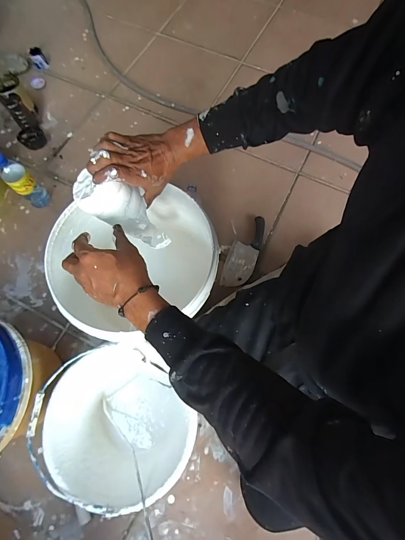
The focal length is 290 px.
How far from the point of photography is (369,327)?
27.1 cm

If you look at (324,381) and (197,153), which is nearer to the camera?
(324,381)

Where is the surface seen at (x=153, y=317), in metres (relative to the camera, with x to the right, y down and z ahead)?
(-0.058, 0.055, 0.341)

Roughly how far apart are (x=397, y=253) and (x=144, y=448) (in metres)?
0.670

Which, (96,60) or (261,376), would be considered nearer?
(261,376)

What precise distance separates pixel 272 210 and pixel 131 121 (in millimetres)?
618

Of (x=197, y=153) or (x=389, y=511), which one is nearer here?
(x=389, y=511)

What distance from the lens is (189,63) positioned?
1144 mm

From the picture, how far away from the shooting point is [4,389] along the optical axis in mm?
525

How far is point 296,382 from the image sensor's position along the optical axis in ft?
1.678

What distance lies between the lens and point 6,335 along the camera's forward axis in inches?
22.18

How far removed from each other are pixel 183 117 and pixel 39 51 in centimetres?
66.5

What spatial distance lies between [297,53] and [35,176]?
1170 millimetres

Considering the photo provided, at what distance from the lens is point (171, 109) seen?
3.395 feet

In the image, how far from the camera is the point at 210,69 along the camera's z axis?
116.8cm

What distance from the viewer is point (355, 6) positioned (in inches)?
44.56

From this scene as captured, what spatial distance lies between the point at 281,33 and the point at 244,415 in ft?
4.625

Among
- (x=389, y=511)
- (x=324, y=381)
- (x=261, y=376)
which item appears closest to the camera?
(x=389, y=511)

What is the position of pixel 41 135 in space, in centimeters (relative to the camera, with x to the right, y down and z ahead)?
(-56.5, -47.5, 99.4)

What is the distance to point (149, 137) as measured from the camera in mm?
460

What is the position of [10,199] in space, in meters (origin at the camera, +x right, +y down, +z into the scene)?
(-0.630, -0.235, 0.938)

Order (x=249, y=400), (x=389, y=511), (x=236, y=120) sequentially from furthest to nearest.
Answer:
1. (x=236, y=120)
2. (x=249, y=400)
3. (x=389, y=511)

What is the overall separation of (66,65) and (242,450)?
1.448 meters
